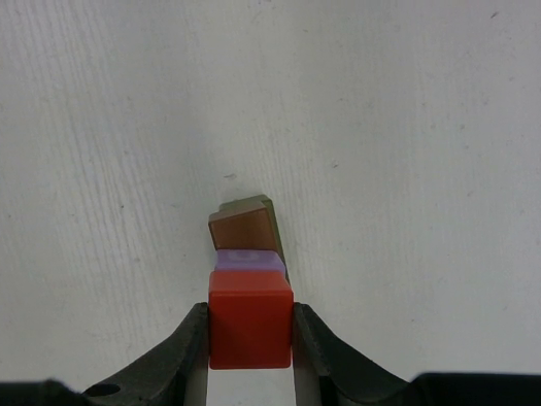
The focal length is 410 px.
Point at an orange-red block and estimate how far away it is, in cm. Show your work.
Location: (251, 303)
Endpoints: (251, 271), (251, 368)
Apparent size = 368 - 271 = 97 px
Physical size ≈ 3.6 cm
Distance = focal length * physical size / apparent size = 410 * 3.6 / 97 = 15.2 cm
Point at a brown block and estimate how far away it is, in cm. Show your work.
Location: (244, 227)
Endpoints: (209, 226), (272, 226)
Apparent size = 272 - 209 = 63 px
Physical size ≈ 3.0 cm
Distance = focal length * physical size / apparent size = 410 * 3.0 / 63 = 19.5 cm
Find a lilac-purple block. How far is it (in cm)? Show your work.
Location: (231, 260)
Endpoints: (217, 258), (283, 263)
Apparent size = sqrt((283 - 217)^2 + (263 - 258)^2) = 66 px
Physical size ≈ 2.9 cm
Distance = focal length * physical size / apparent size = 410 * 2.9 / 66 = 18.0 cm
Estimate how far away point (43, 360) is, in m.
0.261
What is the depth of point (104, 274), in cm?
25.3
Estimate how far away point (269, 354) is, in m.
0.144
